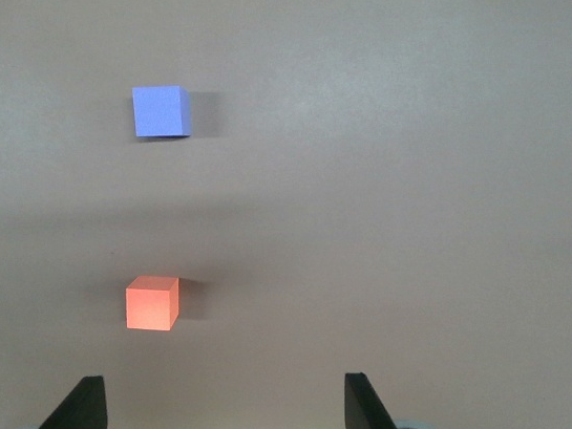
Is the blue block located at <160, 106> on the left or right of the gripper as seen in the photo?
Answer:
left
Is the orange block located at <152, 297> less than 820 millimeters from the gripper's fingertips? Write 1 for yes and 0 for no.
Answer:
1
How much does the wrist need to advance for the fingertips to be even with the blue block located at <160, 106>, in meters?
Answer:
0.368
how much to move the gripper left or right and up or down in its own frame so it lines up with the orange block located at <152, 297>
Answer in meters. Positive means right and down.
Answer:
(-0.124, 0.076)
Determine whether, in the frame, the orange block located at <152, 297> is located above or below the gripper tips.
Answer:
above
